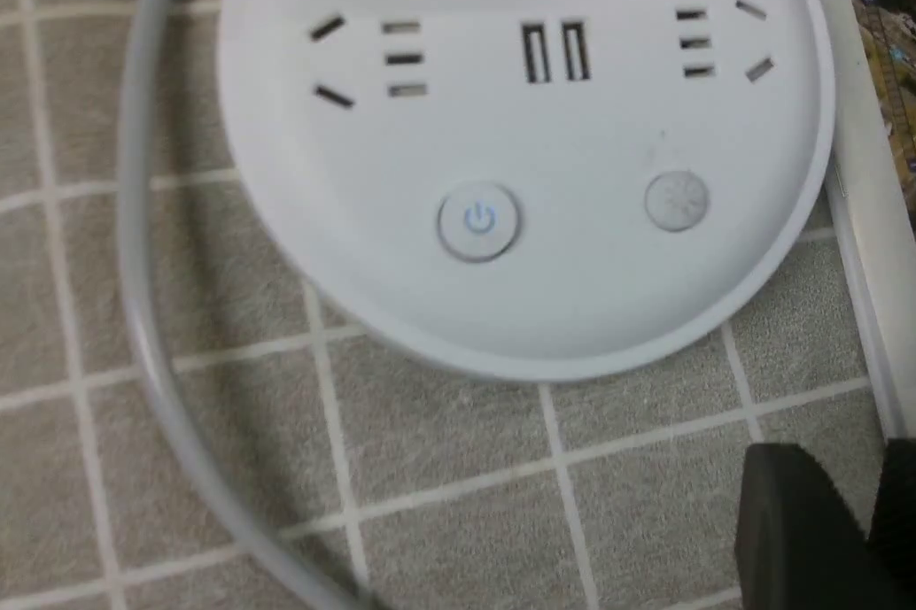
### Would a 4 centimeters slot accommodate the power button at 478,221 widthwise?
Yes.

